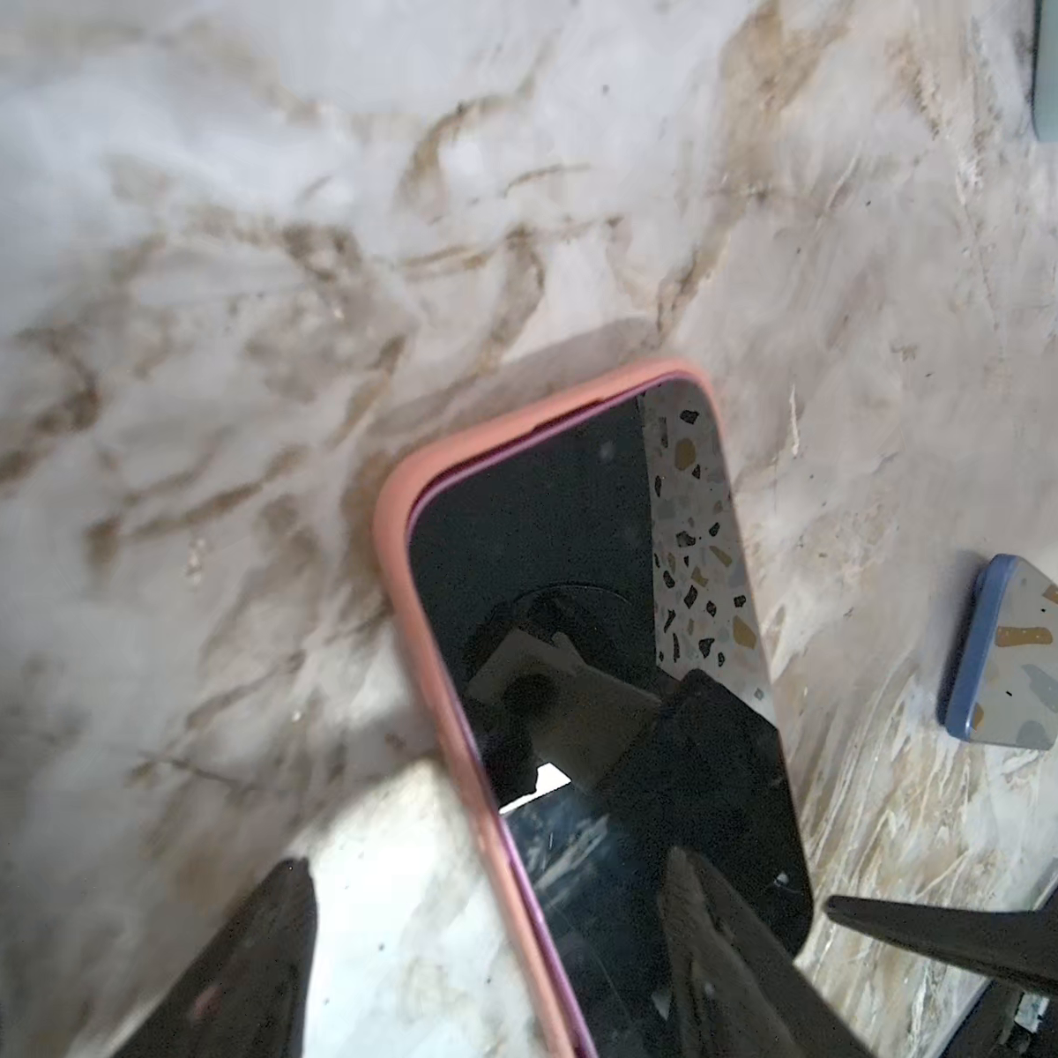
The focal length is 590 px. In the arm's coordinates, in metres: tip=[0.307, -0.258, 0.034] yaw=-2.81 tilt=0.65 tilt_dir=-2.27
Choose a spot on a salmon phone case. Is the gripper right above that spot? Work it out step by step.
Salmon phone case: at (397, 514)
Going straight down, the gripper lands at: (423, 829)
Offset right in the picture ≈ -0.007 m
Offset up in the picture ≈ 0.056 m
Picture right, in the arm's axes = (cos(yaw), sin(yaw)) = (cos(-2.81), sin(-2.81)) = (-0.946, -0.326)
Picture up, in the arm's axes = (-sin(yaw), cos(yaw)) = (0.326, -0.946)
Move = offset right × picture right + offset up × picture up = -0.007 × (-0.946, -0.326) + 0.056 × (0.326, -0.946) = (0.025, -0.051) m
Goal = tip + move = (0.307, -0.258) + (0.025, -0.051) = (0.332, -0.309) m
Length of the move = √(0.025² + (-0.051)²) = 0.057 m
Lined up (within 0.02 m)? 0.057 ≥ 0.02, so no
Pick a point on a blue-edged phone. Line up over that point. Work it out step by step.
Blue-edged phone: at (1014, 653)
Going straight down, the gripper lands at: (423, 829)
Offset right in the picture ≈ 0.260 m
Offset up in the picture ≈ -0.009 m, after correcting for the viewing angle (in raw pixels, the point is above the landing spot)
Picture right, in the arm's axes = (cos(yaw), sin(yaw)) = (cos(-2.81), sin(-2.81)) = (-0.946, -0.326)
Picture up, in the arm's axes = (-sin(yaw), cos(yaw)) = (0.326, -0.946)
Move = offset right × picture right + offset up × picture up = 0.260 × (-0.946, -0.326) + (-0.009) × (0.326, -0.946) = (-0.249, -0.076) m
Goal = tip + move = (0.307, -0.258) + (-0.249, -0.076) = (0.058, -0.334) m
Length of the move = √((-0.249)² + (-0.076)²) = 0.260 m
Lined up to begin with (within 0.02 m)? 0.260 ≥ 0.02, so no
